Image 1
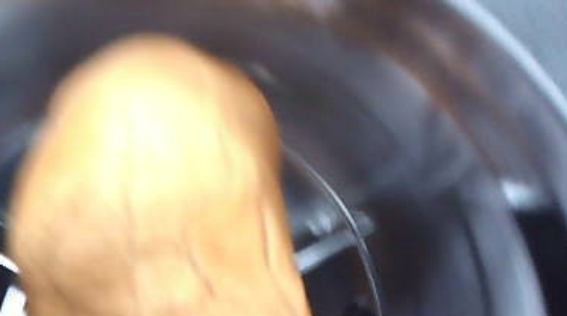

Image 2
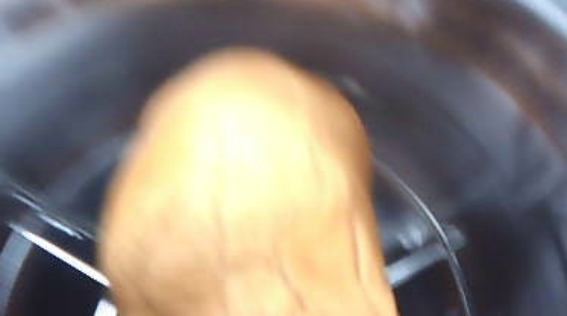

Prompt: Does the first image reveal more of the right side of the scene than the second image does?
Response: Yes

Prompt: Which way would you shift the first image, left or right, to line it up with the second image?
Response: Right

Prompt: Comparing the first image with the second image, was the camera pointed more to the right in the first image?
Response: Yes

